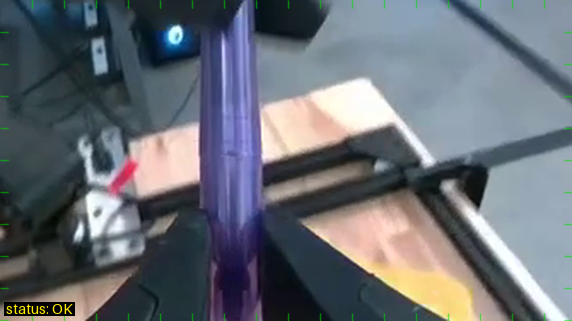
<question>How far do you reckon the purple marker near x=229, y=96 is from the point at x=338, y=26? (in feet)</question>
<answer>The distance is about 7.8 ft.</answer>
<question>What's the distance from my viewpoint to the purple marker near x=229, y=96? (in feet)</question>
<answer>0.3 ft from the camera.</answer>
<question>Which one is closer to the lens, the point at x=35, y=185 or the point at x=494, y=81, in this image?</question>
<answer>The point at x=35, y=185 is nearer.</answer>
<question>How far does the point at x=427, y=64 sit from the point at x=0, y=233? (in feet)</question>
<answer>Close to 6.1 ft.</answer>
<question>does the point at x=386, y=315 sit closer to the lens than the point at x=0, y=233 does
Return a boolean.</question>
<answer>True</answer>
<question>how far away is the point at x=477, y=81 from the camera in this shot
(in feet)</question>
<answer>It's 6.9 ft away.</answer>
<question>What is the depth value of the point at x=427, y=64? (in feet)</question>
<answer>The depth is 7.2 ft.</answer>
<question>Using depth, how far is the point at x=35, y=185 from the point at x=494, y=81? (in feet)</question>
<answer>The distance is about 6.3 ft.</answer>
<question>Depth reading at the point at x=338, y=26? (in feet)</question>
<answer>7.9 ft.</answer>
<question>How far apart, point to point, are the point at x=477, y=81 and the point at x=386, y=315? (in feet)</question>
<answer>Roughly 7.0 ft in a straight line.</answer>
